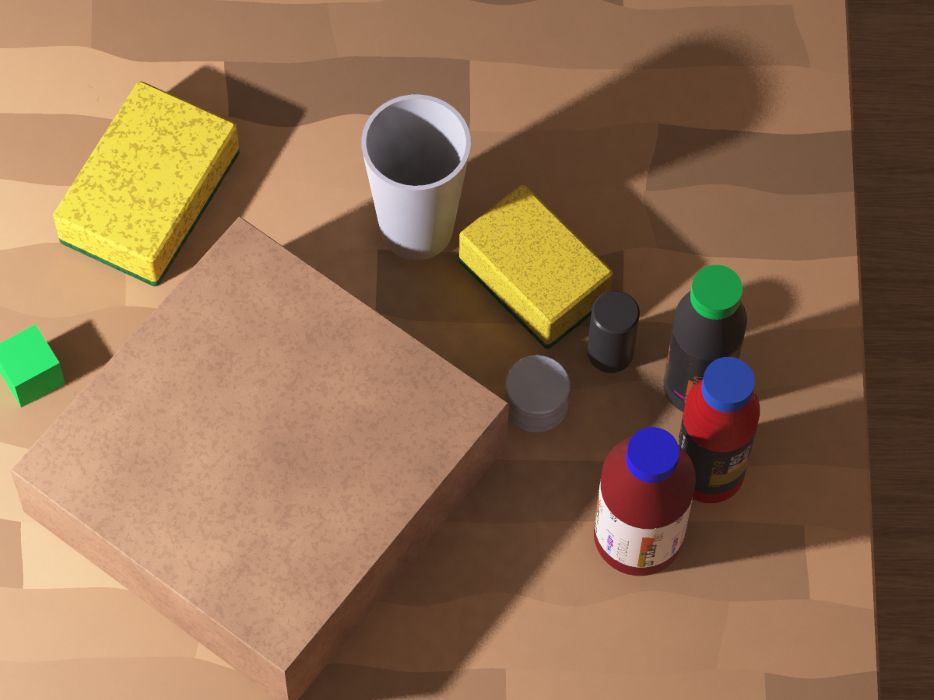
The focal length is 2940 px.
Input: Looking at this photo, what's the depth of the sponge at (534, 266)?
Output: 1.86 m
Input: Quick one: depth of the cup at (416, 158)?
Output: 1.88 m
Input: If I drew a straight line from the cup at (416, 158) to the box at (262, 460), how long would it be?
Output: 0.24 m
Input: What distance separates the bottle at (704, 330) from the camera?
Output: 1.76 m
